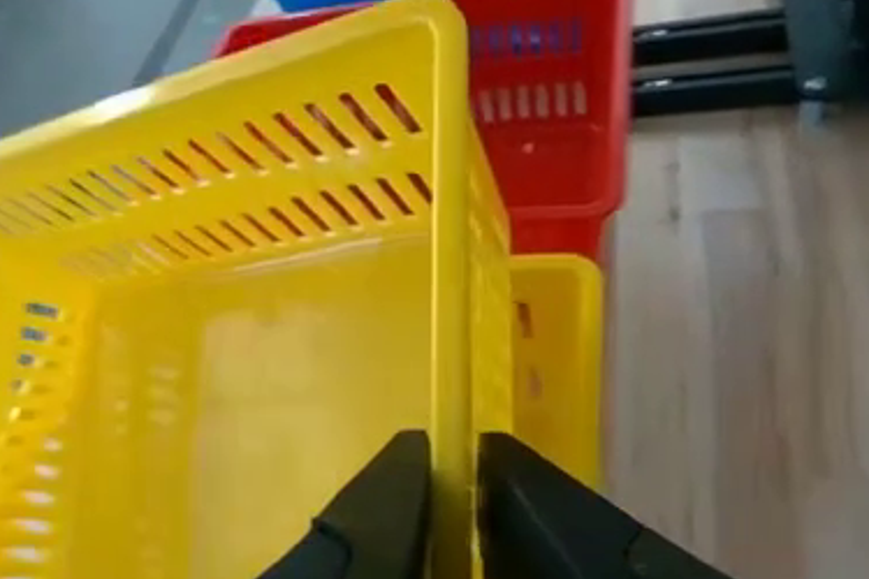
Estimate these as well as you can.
Query: Sideways adjustment for the yellow basket at (x=184, y=295)?
Result: Left by 7.1 cm.
Query: How far forward until the jaws are level with the yellow basket at (x=184, y=295)?
Result: ~10.7 cm.
